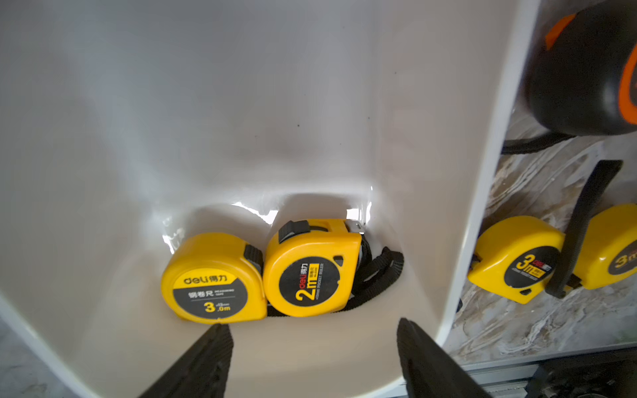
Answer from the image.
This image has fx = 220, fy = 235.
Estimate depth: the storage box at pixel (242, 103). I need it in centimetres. 11.2cm.
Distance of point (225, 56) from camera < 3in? No.
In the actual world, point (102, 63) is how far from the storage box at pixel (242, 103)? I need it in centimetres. 6.0cm.
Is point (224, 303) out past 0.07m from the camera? Yes.
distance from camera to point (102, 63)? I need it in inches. 3.9in.
